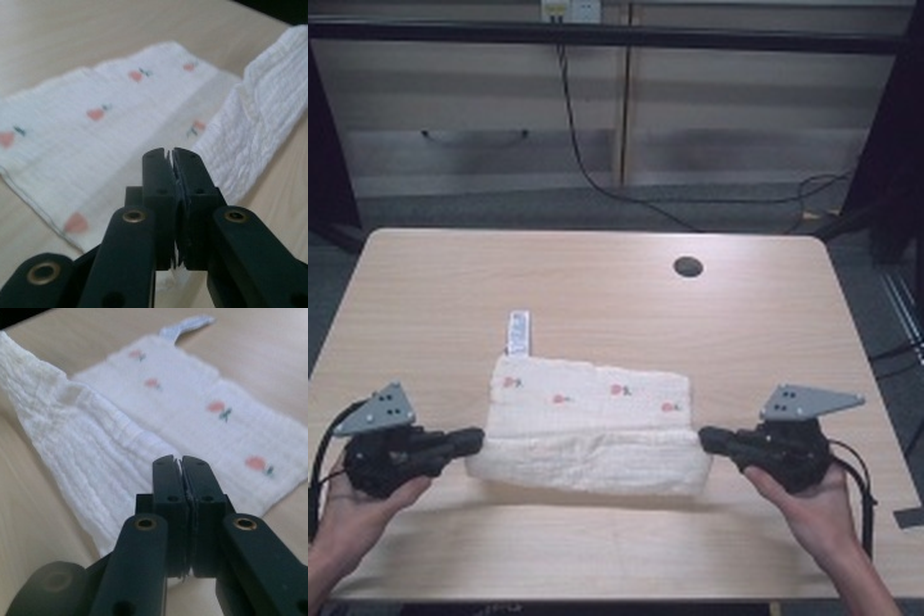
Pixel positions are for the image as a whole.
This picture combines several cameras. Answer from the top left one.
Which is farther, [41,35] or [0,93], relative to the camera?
[41,35]

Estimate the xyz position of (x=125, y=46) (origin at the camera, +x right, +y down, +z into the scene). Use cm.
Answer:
(-3.8, -14.0, 36.0)

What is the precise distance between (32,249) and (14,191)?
0.150 ft

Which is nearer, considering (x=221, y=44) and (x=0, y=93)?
(x=0, y=93)

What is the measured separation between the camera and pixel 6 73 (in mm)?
274

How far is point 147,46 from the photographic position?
0.370 metres

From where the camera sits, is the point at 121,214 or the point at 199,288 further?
the point at 199,288

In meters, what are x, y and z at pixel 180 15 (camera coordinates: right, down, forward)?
(0.044, -0.232, 0.468)

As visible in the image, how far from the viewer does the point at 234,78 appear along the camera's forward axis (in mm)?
361

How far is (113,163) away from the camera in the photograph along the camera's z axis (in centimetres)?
22.6

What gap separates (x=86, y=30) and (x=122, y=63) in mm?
89

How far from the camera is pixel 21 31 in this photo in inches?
13.17

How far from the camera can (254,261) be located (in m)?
0.056

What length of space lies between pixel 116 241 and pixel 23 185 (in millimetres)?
158

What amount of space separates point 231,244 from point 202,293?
130 millimetres

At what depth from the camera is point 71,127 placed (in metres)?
0.243

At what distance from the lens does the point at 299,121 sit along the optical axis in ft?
1.060
